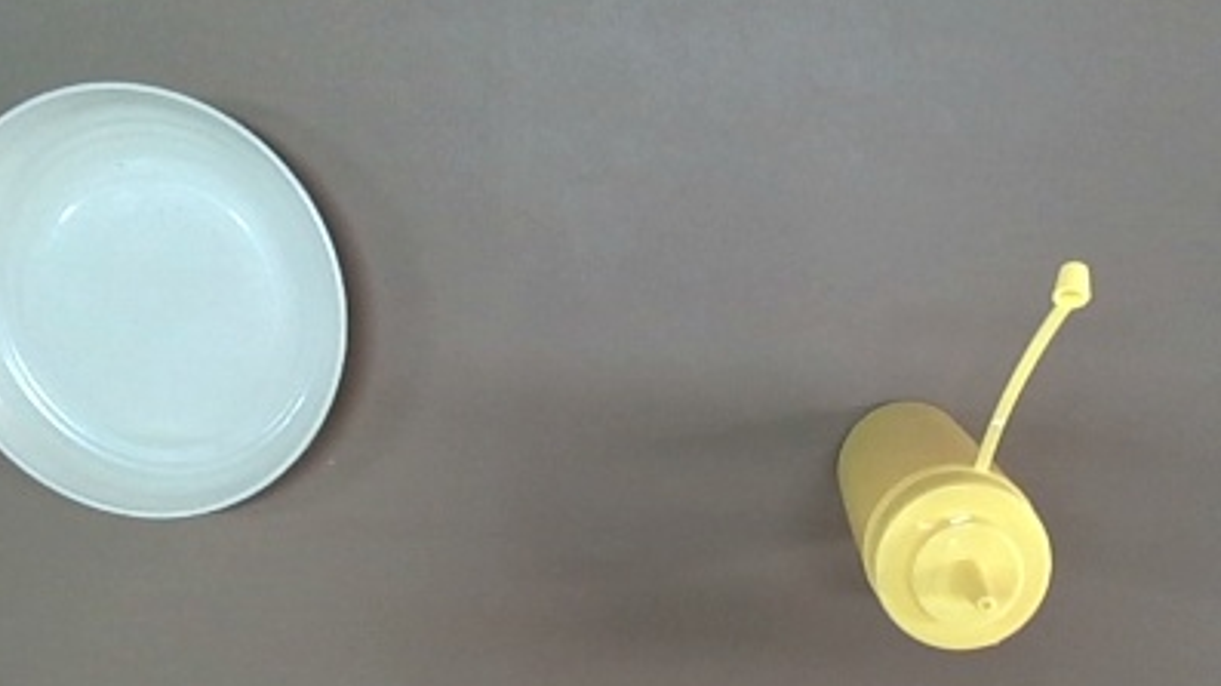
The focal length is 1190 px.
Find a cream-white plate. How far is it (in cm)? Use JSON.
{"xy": [136, 290], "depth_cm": 55.9}
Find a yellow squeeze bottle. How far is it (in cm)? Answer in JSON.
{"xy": [948, 536], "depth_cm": 40.3}
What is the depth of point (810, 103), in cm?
53.1
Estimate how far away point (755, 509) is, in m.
0.579
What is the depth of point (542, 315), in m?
0.560
